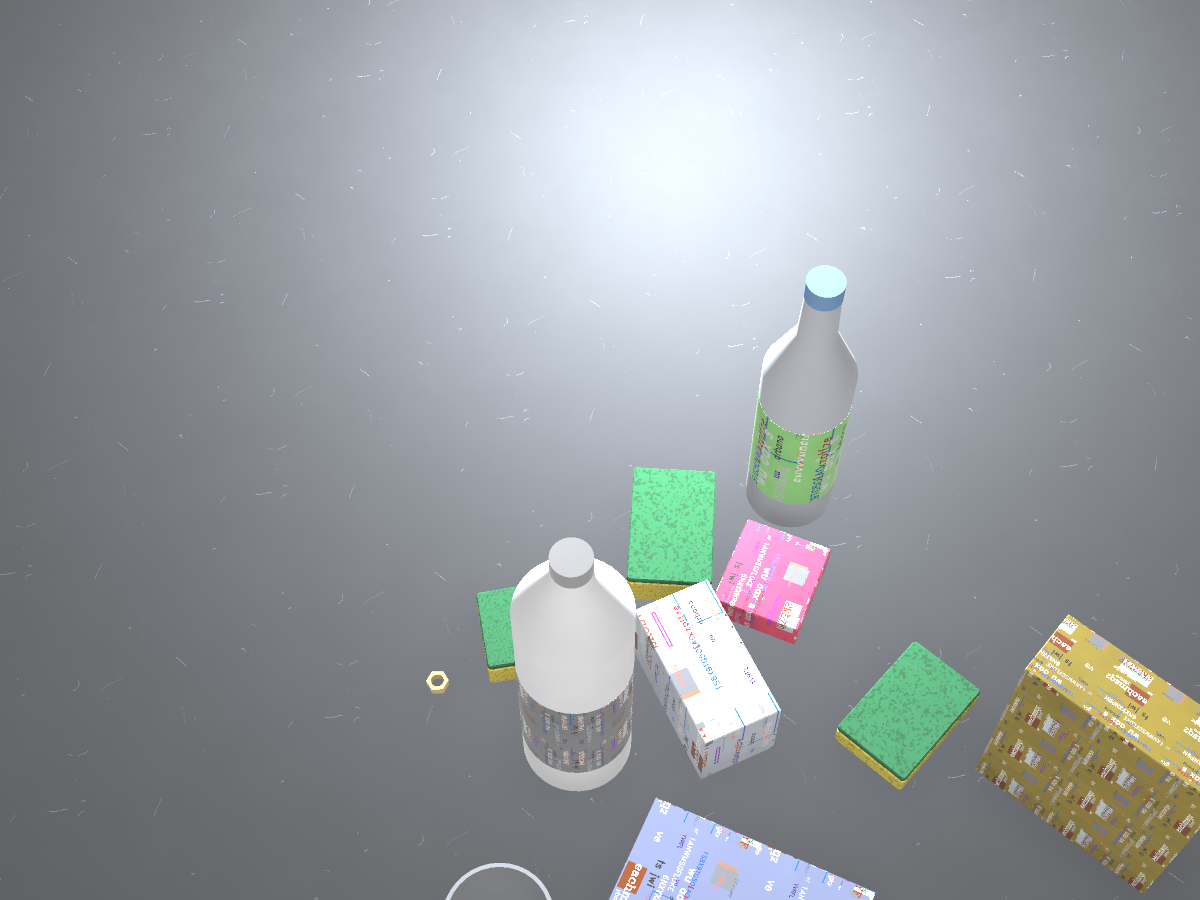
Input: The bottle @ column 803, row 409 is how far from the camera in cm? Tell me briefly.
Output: Roughly 134 centimetres from the viewpoint.
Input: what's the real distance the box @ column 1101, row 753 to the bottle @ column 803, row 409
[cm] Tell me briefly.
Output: Somewhere around 34 centimetres.
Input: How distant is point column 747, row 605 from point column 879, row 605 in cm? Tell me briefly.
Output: Approximately 12 centimetres.
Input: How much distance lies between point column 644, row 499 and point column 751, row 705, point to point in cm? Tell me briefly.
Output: Somewhere around 22 centimetres.
